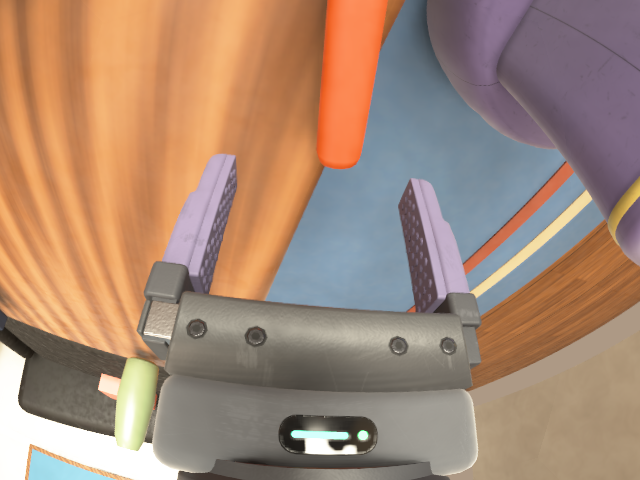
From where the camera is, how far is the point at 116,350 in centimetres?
55.7

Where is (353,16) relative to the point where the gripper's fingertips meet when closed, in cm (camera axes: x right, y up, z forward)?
(1.2, 6.5, -2.2)

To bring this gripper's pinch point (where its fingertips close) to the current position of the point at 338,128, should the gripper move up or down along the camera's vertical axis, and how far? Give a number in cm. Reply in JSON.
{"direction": "up", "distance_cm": 3.0}

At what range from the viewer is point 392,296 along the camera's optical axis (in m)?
1.270

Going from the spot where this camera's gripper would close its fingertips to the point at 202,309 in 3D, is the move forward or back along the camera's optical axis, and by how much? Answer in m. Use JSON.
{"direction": "back", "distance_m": 0.061}

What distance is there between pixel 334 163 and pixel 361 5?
83 millimetres

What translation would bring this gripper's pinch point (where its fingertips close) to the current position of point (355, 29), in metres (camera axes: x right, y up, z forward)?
(0.014, 0.061, -0.017)

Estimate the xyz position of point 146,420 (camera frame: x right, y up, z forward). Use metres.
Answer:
(-0.316, -0.329, 0.464)

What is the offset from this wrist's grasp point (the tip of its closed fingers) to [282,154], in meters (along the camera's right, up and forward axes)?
(-0.024, 0.029, 0.065)

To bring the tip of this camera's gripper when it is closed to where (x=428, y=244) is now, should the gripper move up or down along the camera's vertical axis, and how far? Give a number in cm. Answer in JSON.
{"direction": "down", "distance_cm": 2.6}

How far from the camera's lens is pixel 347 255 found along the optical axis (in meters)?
1.051

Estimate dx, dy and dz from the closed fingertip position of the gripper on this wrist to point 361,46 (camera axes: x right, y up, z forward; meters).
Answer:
(0.016, 0.056, -0.011)

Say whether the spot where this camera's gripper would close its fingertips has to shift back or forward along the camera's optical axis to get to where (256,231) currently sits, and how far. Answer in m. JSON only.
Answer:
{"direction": "forward", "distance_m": 0.123}

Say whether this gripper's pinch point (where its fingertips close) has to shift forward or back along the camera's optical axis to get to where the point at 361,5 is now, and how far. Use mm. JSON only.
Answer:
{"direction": "back", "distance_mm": 26}

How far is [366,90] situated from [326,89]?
18 mm

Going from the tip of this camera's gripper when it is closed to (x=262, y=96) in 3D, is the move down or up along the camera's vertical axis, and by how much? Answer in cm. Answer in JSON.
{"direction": "up", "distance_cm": 5.4}

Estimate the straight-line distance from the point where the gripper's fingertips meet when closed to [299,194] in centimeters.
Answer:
9.4

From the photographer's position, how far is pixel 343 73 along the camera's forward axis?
0.417ft

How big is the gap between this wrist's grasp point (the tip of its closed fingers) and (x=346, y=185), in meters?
0.699
